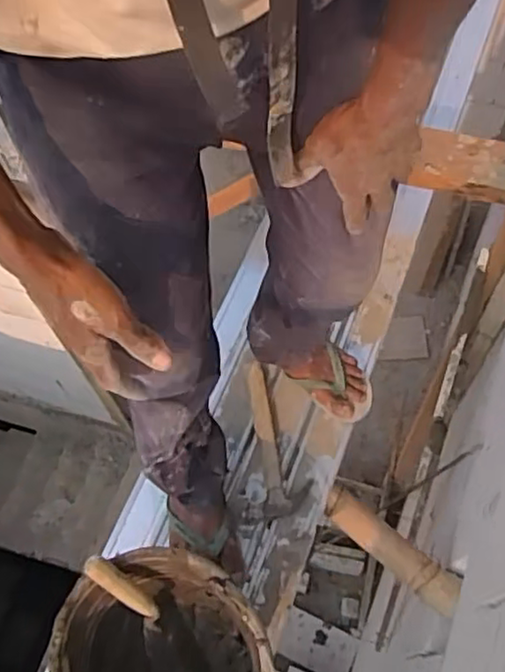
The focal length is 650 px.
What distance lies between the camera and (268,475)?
3.649 feet

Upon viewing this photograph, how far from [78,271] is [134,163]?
0.398 feet

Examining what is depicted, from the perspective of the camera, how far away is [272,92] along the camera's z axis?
1.688ft

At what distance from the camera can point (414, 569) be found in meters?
1.065

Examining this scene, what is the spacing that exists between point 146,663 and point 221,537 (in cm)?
21.5

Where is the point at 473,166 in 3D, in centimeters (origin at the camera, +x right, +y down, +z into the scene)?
(39.0, -29.7, 115.7)

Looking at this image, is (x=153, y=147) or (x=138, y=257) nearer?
(x=153, y=147)

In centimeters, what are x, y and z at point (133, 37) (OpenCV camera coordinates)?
(-8.4, -21.1, 47.3)

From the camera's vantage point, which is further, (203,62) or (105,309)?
(105,309)

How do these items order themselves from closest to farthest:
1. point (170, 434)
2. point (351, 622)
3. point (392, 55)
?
point (392, 55) < point (170, 434) < point (351, 622)

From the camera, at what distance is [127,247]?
63.0 cm

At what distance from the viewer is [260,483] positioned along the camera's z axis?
1120 mm

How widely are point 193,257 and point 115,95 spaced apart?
19.8 centimetres

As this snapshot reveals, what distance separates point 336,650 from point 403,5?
2.580 m

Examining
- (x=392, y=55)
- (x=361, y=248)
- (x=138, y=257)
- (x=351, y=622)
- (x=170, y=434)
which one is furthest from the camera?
(x=351, y=622)

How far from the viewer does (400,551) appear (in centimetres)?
109.8

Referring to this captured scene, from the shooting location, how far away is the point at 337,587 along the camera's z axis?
107.20 inches

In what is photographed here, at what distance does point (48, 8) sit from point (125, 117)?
0.109 m

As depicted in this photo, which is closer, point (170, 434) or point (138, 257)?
point (138, 257)

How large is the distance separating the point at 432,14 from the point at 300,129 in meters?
0.171

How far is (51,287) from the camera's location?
494 millimetres

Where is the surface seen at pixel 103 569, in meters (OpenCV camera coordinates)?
(-0.199, 0.314, 0.860)

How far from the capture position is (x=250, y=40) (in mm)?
507
